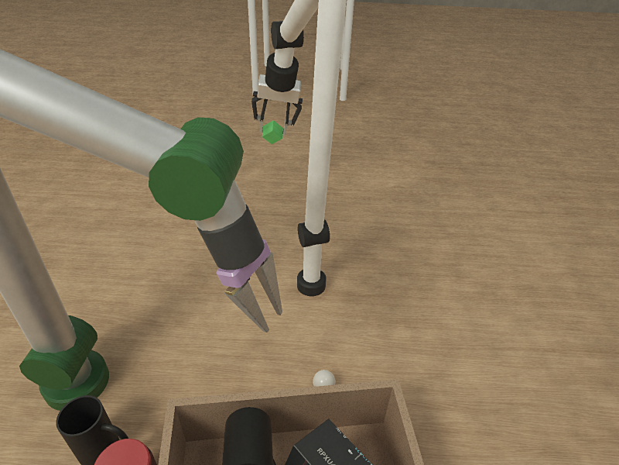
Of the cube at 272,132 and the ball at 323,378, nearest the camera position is the ball.
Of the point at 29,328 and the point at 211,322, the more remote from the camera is the point at 211,322.
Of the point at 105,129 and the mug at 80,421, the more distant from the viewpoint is the mug at 80,421.
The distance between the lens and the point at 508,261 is 117.4 centimeters.
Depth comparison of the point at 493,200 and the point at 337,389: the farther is the point at 493,200.
